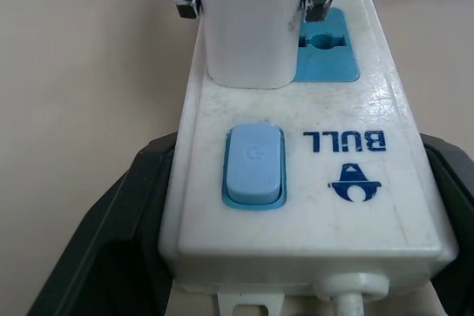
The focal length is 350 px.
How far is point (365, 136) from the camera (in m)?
0.078
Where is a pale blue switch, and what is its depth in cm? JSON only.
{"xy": [253, 169], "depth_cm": 6.9}
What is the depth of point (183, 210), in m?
0.067
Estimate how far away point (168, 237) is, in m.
0.064
